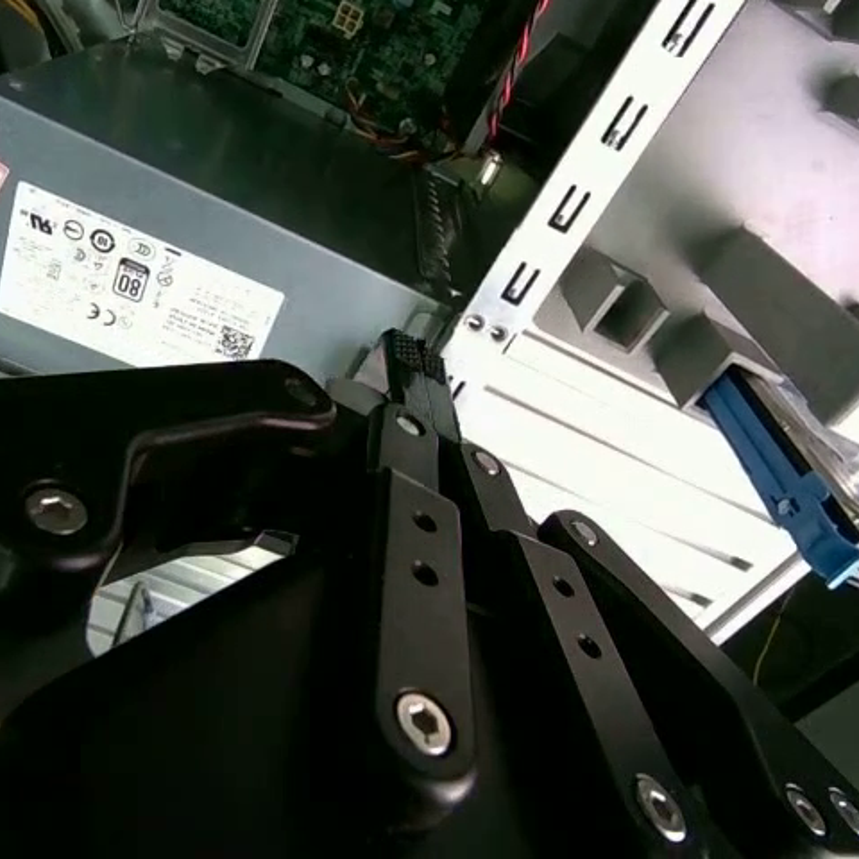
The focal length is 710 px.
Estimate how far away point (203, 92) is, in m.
0.259
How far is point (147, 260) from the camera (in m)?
0.200
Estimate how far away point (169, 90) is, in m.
0.243
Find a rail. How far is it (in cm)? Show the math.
Position in the image: (790, 471)
Edges: (759, 495), (804, 462)
Size in pixels = sqrt((804 - 759)^2 + (495 - 462)^2) = 56 px
Physical size ≈ 2.1 cm
Depth = focal length * physical size / size in pixels = 710 * 2.1 / 56 = 26.6 cm
